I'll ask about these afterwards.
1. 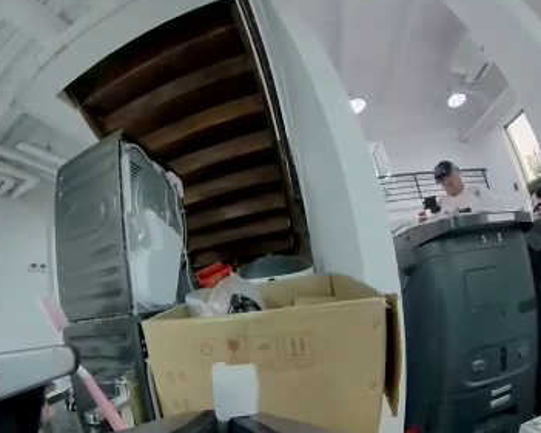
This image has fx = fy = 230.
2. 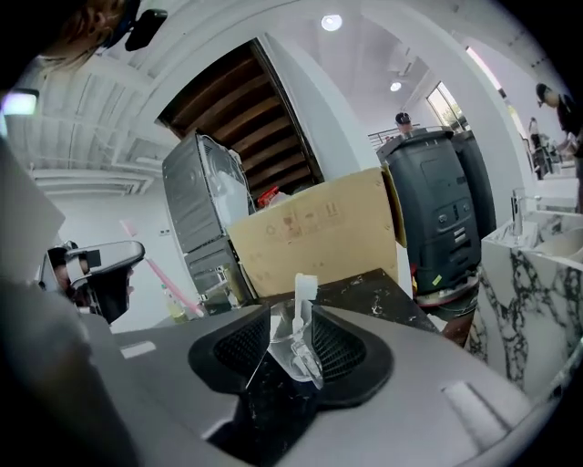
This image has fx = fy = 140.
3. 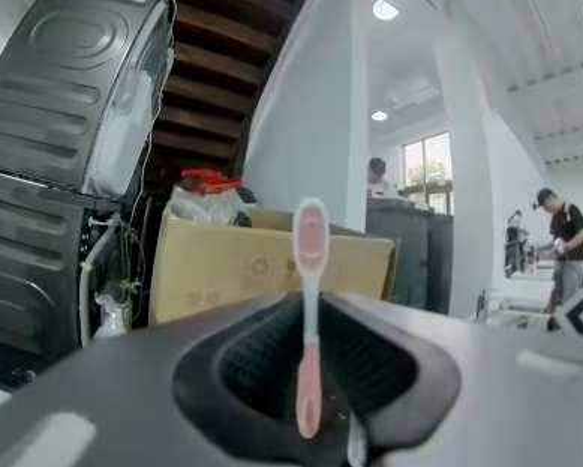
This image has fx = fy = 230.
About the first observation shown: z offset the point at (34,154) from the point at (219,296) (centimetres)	75.4
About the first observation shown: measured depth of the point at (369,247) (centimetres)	64.3
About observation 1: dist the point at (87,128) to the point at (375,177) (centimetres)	194.5
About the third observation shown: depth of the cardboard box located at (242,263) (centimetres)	40.2
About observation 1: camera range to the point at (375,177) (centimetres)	69.9
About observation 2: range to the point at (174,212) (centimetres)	86.5
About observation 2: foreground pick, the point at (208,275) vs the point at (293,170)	point at (208,275)
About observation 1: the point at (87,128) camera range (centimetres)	150.6
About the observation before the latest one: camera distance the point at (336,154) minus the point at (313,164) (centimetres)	-122.9
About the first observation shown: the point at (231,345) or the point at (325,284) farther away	point at (325,284)
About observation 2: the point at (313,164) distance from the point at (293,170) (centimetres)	33.2
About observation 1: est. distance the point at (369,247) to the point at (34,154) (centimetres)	239.9
